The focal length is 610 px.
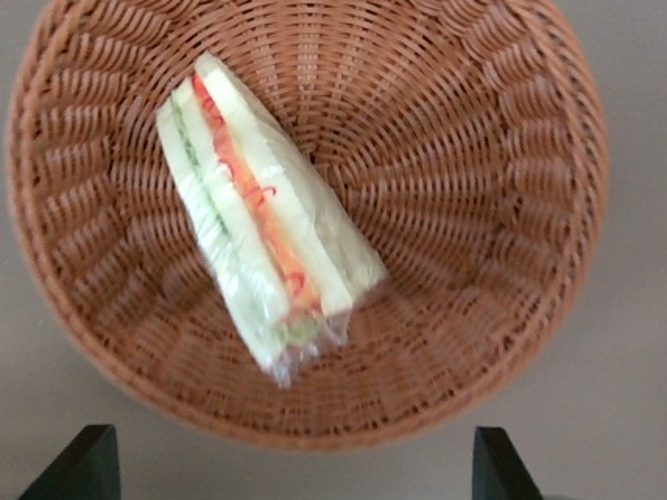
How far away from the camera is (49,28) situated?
0.884 ft

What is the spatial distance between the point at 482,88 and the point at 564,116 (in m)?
0.051

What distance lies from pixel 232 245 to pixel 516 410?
0.249 m

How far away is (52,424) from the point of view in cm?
41.4

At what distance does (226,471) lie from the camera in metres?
0.428

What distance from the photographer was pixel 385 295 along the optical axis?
0.363m

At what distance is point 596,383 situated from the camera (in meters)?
0.400

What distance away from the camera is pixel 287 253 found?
0.813ft

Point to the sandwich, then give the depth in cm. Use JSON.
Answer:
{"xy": [262, 214], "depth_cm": 25.8}

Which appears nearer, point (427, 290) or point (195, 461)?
point (427, 290)

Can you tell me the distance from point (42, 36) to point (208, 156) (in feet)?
0.295

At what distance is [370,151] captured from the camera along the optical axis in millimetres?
335

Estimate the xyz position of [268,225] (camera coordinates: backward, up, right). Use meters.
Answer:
(-0.255, 0.011, -0.027)

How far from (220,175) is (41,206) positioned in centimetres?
10.1

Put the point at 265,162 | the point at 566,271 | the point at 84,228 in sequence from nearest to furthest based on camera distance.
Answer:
the point at 265,162
the point at 566,271
the point at 84,228

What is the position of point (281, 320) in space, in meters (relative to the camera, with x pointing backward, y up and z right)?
(-0.241, -0.028, -0.021)

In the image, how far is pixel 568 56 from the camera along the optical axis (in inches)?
10.58

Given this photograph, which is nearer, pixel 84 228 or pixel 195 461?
pixel 84 228

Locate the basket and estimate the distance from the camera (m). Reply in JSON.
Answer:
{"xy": [497, 45], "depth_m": 0.291}
